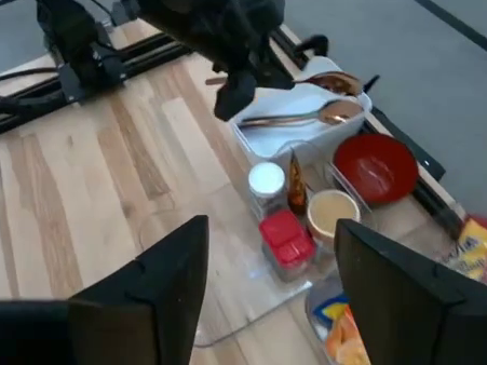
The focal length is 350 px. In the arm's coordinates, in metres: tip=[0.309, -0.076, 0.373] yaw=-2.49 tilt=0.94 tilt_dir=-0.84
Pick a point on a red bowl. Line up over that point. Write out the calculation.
Red bowl: pixel (376, 163)
Where the gripper would land: (282, 359)
Offset right in the picture ~ 0.151 m
Offset up in the picture ~ 0.249 m
Picture right, in the arm's axes = (cos(yaw), sin(yaw)) = (cos(-2.49), sin(-2.49)) = (-0.795, -0.606)
Picture up, in the arm's axes = (-sin(yaw), cos(yaw)) = (0.606, -0.795)
Move = offset right * picture right + offset up * picture up = 0.151 * (-0.795, -0.606) + 0.249 * (0.606, -0.795) = (0.031, -0.289) m
Target = tip + move = (0.309, -0.076) + (0.031, -0.289) = (0.340, -0.365) m
Distance to move = sqrt(0.031**2 + (-0.289)**2) = 0.291 m
Lined up before the move (within 0.02 m)? 0.291 >= 0.02, so no
